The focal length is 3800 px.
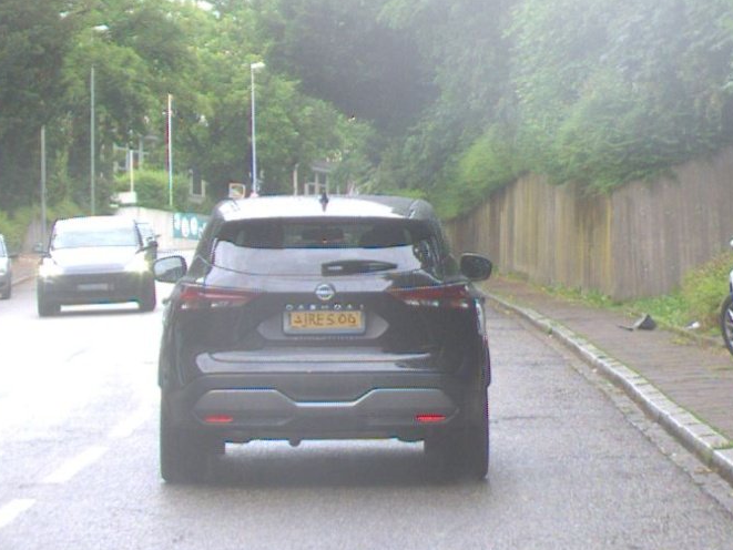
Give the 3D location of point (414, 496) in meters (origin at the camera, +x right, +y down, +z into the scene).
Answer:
(0.25, 1.17, 20.27)

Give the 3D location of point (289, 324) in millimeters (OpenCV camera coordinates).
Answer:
(-401, 260, 20062)

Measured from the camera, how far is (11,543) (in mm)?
17245

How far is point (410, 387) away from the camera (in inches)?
788

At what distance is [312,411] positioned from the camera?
19935 mm

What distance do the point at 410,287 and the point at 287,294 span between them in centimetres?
65

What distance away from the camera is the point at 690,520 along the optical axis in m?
18.8

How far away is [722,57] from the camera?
5332cm

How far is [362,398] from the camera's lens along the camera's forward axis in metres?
20.0

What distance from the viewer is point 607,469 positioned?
73.1 feet

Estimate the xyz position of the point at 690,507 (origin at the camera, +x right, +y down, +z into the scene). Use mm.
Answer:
(1663, 1185, 19503)

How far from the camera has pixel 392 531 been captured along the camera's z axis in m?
18.0

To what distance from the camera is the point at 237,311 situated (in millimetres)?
20014
